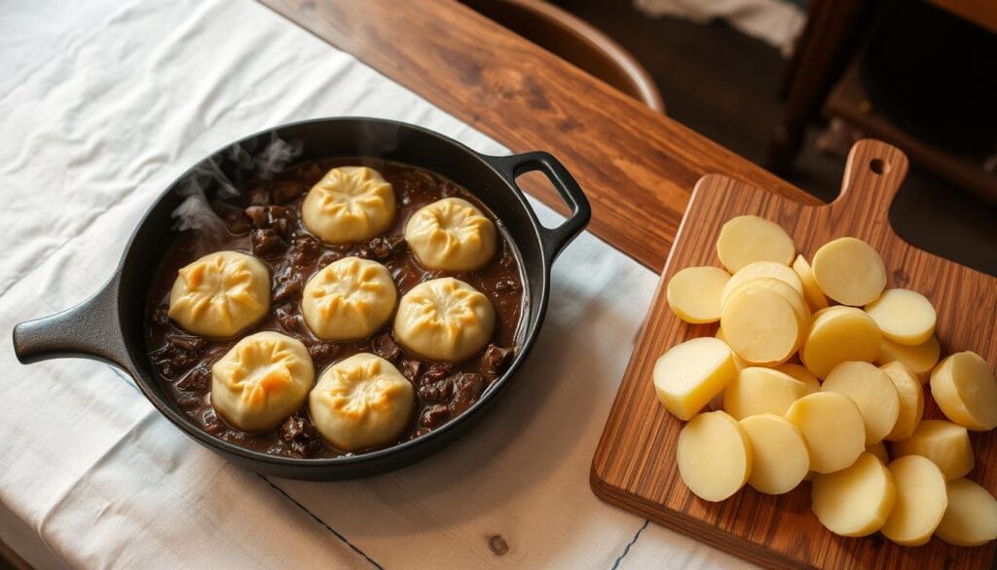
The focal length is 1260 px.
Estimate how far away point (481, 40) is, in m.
1.050
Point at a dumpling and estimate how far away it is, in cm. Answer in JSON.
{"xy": [361, 402], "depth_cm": 79.6}
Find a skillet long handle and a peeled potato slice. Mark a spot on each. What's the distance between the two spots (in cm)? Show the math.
Skillet long handle: pixel (76, 331), depth ≈ 78.1 cm
Peeled potato slice: pixel (915, 501), depth ≈ 77.8 cm
Gap across the image ≈ 52.9 cm
Depth gap = 78.1 - 77.8 = 0.3 cm
Total distance = √(gap across the image² + depth gap²) = √(52.9² + 0.3²) = 52.9 cm
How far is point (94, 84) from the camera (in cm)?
101.0
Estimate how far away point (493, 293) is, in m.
0.882
